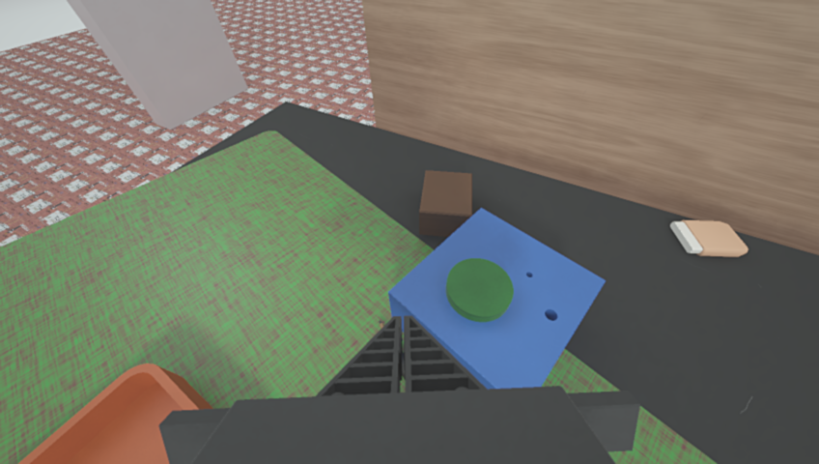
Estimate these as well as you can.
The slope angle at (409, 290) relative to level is 0 degrees.
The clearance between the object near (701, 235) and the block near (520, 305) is 5 in.
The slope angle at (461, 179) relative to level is 0 degrees.
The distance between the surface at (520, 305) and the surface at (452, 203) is 4 in.
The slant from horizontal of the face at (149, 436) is 0 degrees.
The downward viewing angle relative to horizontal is 50 degrees.
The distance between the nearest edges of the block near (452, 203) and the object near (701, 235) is 8 in.
